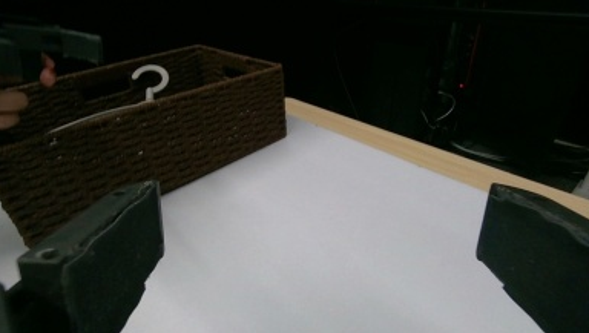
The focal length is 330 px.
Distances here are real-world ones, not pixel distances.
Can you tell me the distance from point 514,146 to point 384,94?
60.5cm

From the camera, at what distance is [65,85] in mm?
536

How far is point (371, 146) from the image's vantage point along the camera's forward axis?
0.566m

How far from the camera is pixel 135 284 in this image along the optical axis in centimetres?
7.8

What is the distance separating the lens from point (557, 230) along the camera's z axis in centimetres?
7.1

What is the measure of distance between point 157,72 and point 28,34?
333 millimetres

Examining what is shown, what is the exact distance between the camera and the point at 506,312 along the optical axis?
0.278 metres

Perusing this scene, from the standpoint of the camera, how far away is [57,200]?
358 millimetres

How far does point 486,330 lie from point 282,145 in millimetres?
366

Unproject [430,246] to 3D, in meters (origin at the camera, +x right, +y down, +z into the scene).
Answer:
(0.138, 0.082, 0.343)

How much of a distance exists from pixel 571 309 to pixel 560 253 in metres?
0.011

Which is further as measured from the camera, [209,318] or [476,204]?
[476,204]

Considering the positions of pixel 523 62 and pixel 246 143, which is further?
pixel 523 62

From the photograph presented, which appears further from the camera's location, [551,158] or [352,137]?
[551,158]

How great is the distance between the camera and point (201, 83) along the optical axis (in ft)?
2.329

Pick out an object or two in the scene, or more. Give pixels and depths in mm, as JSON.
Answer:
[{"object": "hook", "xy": [164, 80], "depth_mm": 610}]

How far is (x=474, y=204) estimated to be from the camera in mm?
392

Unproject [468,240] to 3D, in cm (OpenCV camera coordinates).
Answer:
(17.9, 7.6, 34.7)
